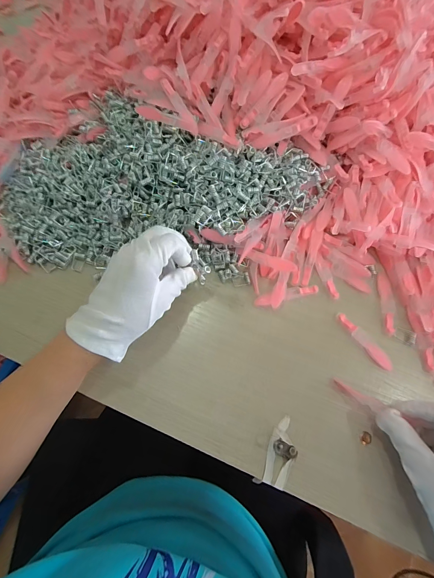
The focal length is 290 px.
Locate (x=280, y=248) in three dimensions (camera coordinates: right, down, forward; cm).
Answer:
(7.7, -4.9, 34.3)

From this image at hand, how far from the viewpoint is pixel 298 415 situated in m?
0.292

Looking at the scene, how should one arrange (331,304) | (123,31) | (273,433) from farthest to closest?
(123,31), (331,304), (273,433)

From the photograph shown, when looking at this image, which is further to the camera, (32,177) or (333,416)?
(32,177)

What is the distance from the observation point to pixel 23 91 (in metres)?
0.411

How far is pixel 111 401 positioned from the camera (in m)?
0.297

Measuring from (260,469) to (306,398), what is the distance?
82 mm

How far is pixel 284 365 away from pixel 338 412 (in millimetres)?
70

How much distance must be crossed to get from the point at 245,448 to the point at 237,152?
33.2cm

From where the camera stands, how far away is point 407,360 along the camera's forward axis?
312mm

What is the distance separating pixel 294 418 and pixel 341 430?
0.046 meters

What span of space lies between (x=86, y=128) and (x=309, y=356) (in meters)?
0.401

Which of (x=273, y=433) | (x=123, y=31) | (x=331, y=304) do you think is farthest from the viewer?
(x=123, y=31)

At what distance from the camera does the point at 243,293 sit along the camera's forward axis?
1.137 feet

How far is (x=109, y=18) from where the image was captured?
379 millimetres

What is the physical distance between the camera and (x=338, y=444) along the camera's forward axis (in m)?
0.282

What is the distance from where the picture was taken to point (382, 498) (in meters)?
0.266

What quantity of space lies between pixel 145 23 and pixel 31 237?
316 mm

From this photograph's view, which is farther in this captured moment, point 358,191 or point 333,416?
point 358,191

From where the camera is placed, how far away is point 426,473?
0.761ft

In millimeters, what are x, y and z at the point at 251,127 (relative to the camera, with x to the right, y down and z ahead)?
(43, -198, 350)

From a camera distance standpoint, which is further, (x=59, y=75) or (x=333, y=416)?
(x=59, y=75)

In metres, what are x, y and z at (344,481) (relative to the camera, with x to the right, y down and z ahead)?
(0.121, 0.183, 0.271)
